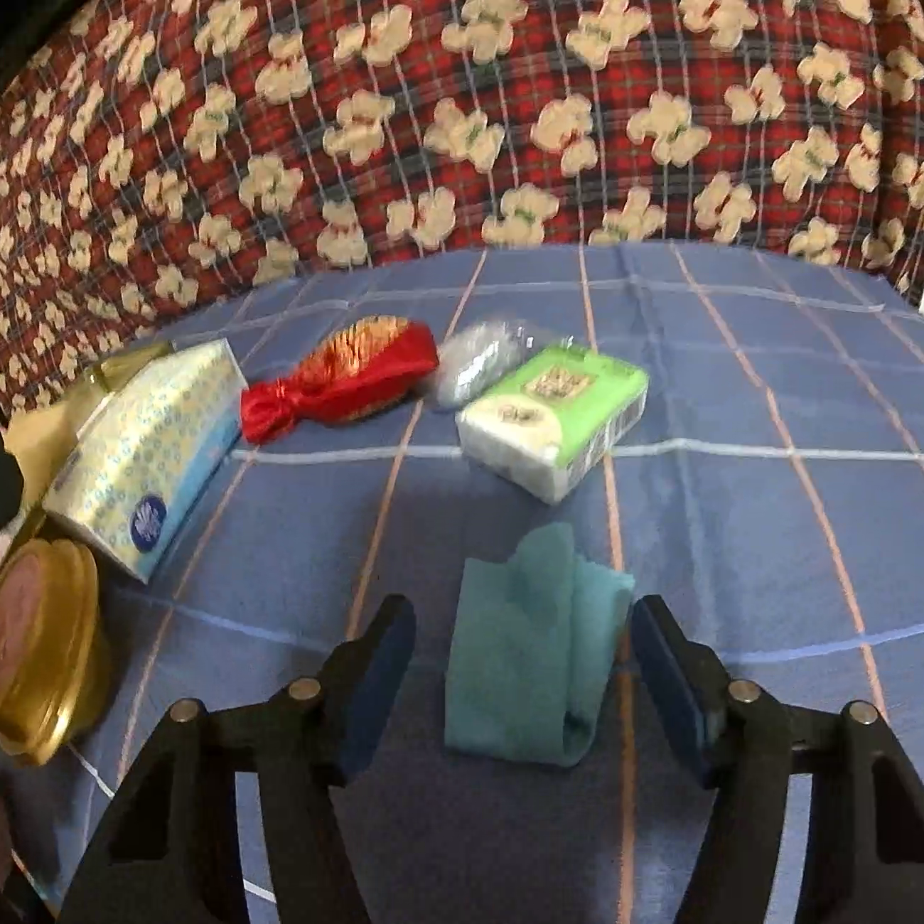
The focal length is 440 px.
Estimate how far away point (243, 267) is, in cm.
37.8
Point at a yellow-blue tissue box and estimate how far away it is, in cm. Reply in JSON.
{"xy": [151, 455], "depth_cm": 15.2}
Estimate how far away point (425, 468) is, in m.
0.184
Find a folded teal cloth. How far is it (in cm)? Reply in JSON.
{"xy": [531, 654], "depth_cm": 11.1}
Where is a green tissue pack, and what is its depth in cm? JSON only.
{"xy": [552, 420], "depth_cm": 15.7}
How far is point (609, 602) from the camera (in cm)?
12.7
